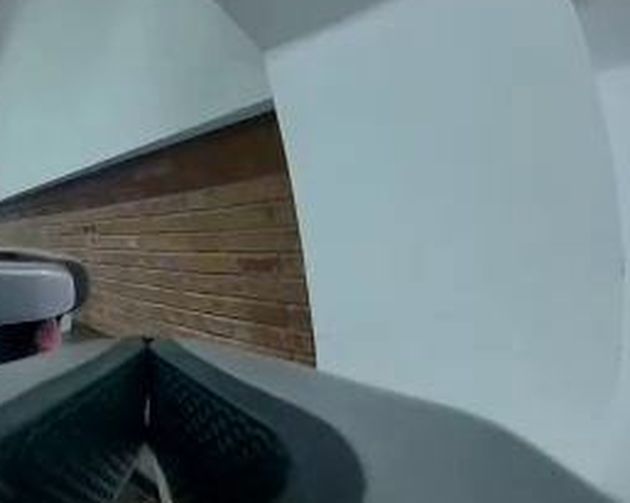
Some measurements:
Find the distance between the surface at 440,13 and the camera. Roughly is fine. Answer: Maybe 38 centimetres.
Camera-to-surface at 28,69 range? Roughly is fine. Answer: It's roughly 101 centimetres from the lens.
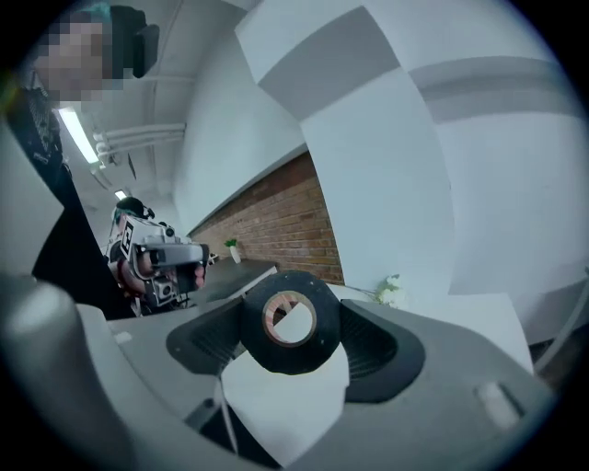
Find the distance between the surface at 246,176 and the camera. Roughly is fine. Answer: Maybe 80 centimetres.
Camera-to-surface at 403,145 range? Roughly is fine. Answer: It's roughly 27 centimetres from the lens.
